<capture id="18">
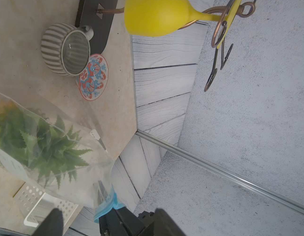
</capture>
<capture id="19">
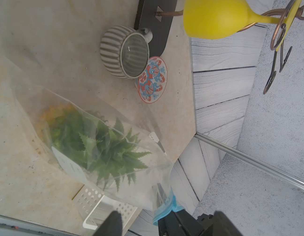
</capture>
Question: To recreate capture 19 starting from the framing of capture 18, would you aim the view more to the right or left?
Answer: left

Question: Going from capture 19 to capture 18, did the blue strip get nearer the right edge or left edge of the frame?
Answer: left edge

